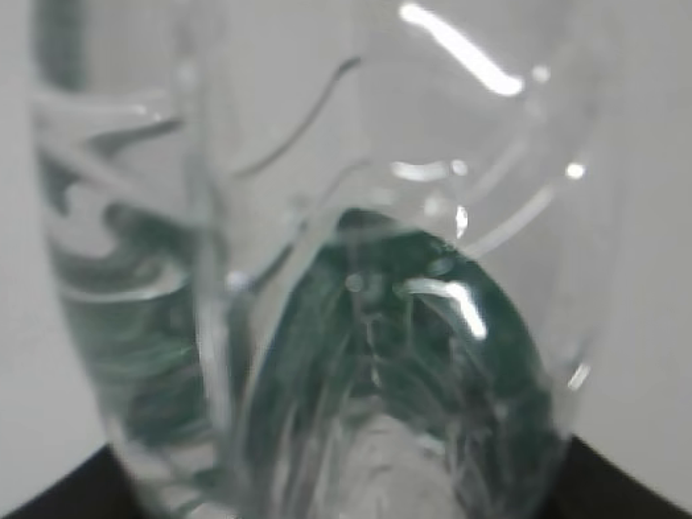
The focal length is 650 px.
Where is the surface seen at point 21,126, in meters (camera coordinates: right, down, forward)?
(-0.129, -0.053, 0.259)

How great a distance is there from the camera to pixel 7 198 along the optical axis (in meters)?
0.256

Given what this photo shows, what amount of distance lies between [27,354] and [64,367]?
0.024m

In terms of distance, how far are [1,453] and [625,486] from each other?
0.859 feet

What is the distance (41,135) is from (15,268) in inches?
2.26

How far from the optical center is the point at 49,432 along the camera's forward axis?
291 millimetres

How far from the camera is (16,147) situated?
25.7cm

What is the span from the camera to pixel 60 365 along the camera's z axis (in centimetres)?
29.3

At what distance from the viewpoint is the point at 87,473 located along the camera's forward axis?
0.265 feet

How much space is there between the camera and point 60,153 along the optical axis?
0.912ft

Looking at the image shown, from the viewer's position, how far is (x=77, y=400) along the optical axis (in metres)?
0.307

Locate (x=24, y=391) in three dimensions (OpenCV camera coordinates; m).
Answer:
(-0.135, 0.056, 0.276)

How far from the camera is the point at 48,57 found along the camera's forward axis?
0.274m

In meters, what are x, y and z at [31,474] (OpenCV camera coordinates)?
(-0.136, 0.093, 0.284)

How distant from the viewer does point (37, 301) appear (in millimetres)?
277
